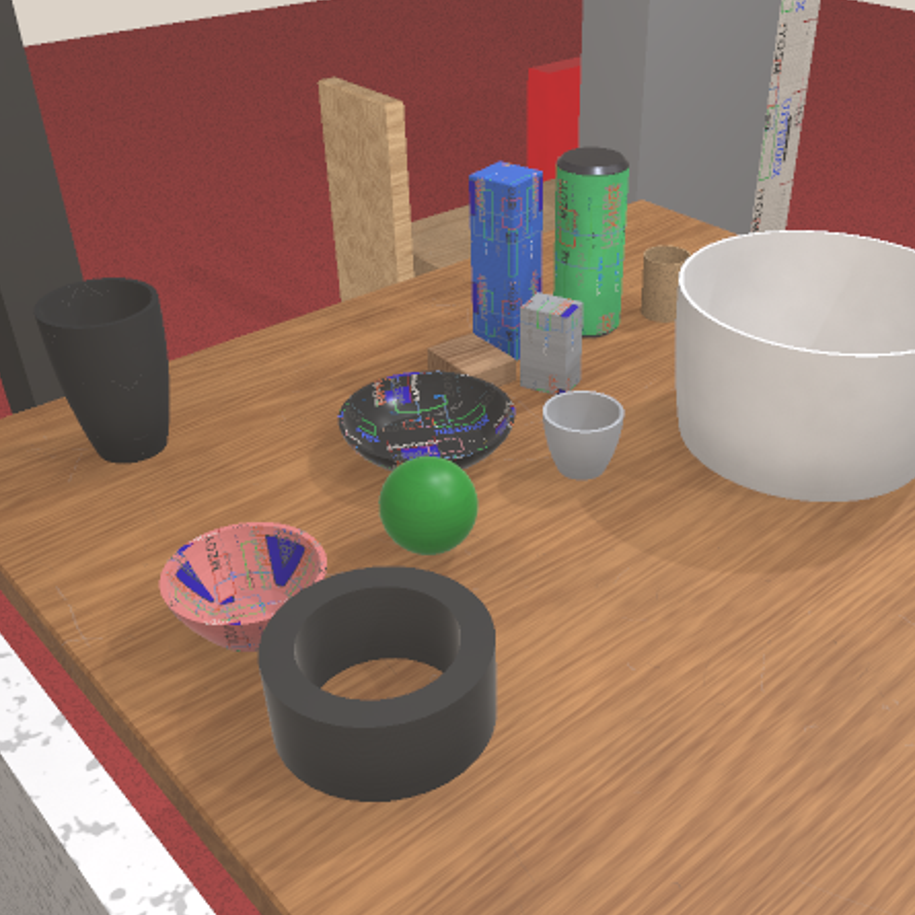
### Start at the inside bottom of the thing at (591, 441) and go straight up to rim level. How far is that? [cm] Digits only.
4

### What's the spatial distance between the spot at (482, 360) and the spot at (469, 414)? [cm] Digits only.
6

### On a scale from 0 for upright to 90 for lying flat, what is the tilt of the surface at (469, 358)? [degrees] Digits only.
89

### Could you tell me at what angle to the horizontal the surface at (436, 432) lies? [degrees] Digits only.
0

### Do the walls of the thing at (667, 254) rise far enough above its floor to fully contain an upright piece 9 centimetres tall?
nope

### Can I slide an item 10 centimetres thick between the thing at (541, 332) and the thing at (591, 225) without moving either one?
nope

